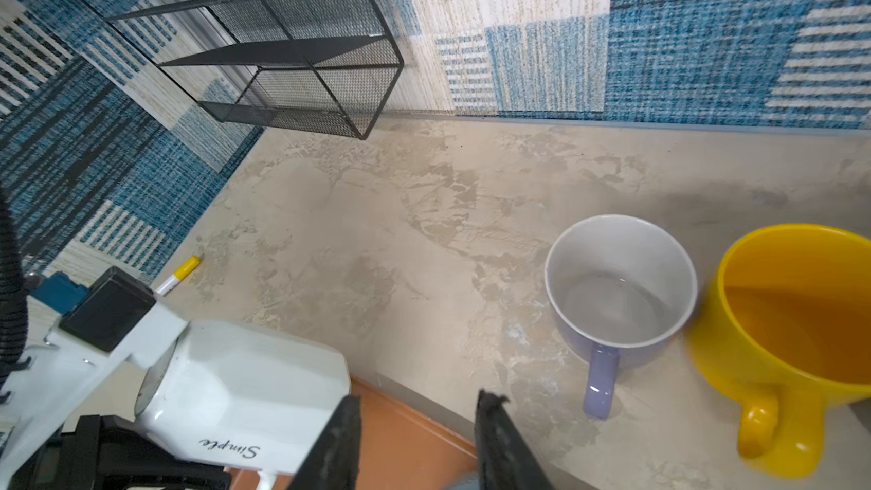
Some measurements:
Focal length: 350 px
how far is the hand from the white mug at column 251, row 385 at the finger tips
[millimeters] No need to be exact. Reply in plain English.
Around 151 millimeters to the white mug at column 251, row 385.

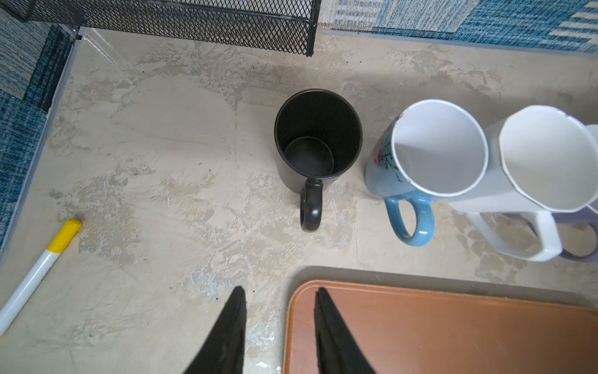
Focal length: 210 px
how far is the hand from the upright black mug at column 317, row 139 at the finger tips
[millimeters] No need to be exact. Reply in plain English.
Around 218 millimeters to the upright black mug at column 317, row 139.

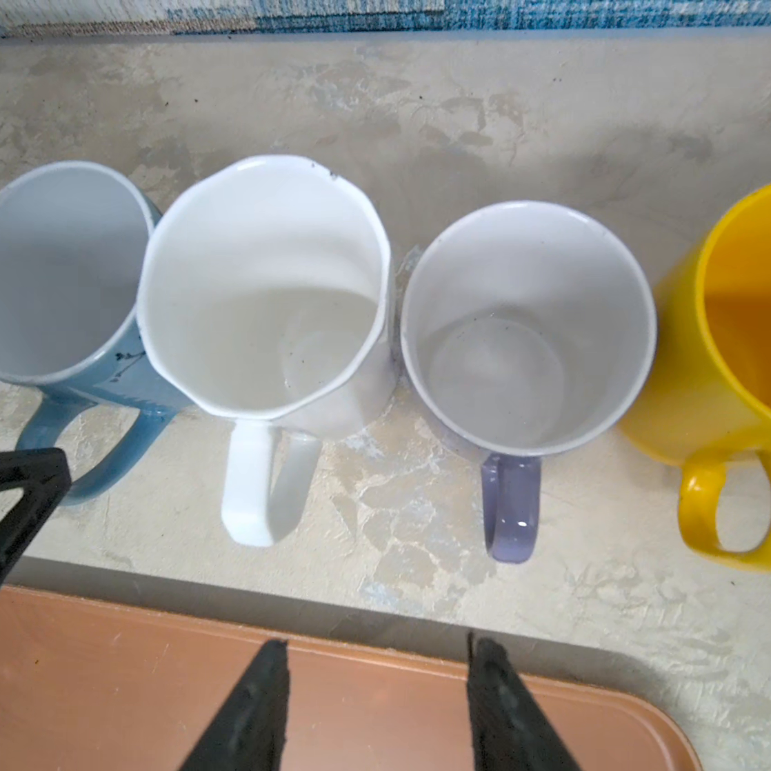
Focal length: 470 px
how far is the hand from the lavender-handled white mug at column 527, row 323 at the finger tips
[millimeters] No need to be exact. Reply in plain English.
Around 192 millimeters to the lavender-handled white mug at column 527, row 323.

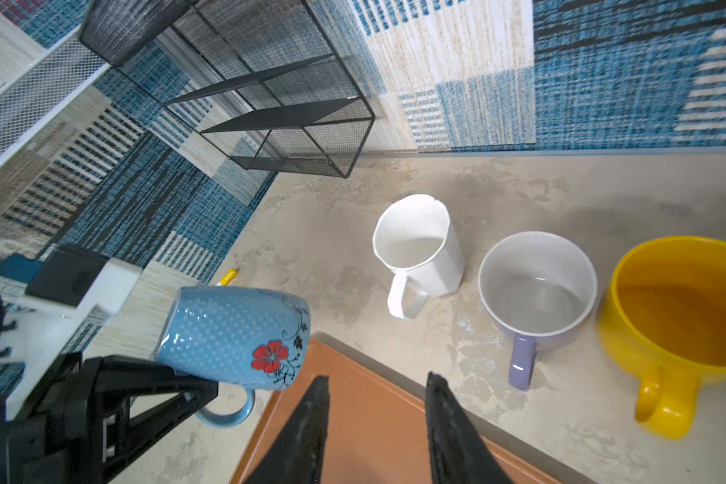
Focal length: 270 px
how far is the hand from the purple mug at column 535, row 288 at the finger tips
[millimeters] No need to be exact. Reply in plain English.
Around 268 millimeters to the purple mug at column 535, row 288.

